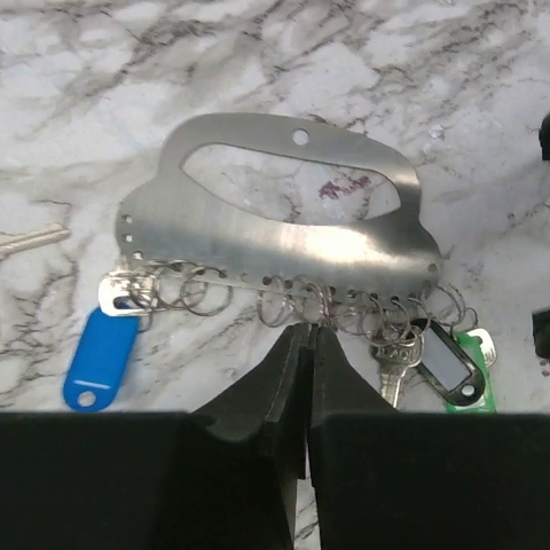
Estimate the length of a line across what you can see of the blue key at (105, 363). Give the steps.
Real size ≈ 2.1 cm
Edge pixels: (75, 353), (125, 370)
Size in pixels = √((125 - 75)² + (370 - 353)²) = 53 px
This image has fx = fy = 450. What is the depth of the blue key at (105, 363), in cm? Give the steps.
Distance = focal length × real size / size in pixels = 450 × 2.1 / 53 = 17.8 cm
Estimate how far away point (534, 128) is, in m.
0.227
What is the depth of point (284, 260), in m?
0.211
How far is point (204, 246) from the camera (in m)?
0.207
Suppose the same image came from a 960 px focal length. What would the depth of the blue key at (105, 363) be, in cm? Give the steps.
Distance = focal length × real size / size in pixels = 960 × 2.1 / 53 = 38.0 cm
